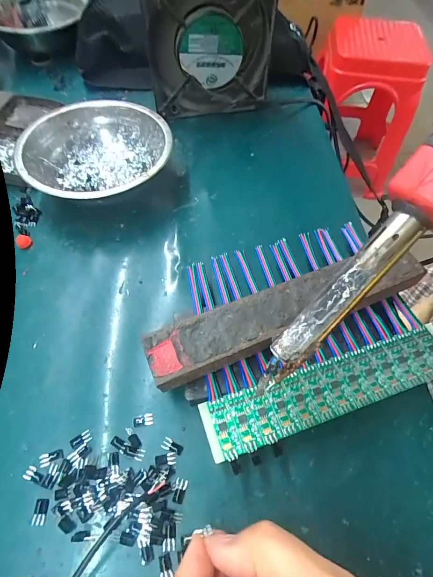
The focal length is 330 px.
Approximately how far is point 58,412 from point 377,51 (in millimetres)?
1506

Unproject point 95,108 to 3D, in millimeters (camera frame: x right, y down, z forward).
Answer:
(-114, -170, 308)

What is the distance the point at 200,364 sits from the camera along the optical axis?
0.18 m

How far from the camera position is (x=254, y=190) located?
0.989 feet

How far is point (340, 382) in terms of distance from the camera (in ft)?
0.65

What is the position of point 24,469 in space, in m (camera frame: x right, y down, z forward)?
(-0.109, 0.103, 0.186)

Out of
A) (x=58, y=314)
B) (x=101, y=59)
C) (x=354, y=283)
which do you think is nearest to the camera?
(x=354, y=283)

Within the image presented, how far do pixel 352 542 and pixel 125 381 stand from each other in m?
0.16

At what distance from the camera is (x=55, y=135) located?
0.30m

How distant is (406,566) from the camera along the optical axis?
0.557 ft

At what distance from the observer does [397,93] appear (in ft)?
3.30

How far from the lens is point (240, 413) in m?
0.19

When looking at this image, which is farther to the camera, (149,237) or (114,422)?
(149,237)

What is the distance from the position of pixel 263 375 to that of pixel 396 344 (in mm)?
91

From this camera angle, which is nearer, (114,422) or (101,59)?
(114,422)

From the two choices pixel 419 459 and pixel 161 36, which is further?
pixel 161 36

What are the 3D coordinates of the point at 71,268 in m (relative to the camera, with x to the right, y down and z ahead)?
(-0.116, -0.016, 0.262)

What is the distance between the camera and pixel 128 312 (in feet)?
0.79

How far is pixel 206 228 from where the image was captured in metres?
0.28

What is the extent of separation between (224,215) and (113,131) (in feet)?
0.47

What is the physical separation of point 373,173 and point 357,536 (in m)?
1.29

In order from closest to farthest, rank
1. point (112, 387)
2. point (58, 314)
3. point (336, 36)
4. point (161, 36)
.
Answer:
point (112, 387)
point (58, 314)
point (161, 36)
point (336, 36)

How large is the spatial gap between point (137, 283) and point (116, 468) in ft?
0.41
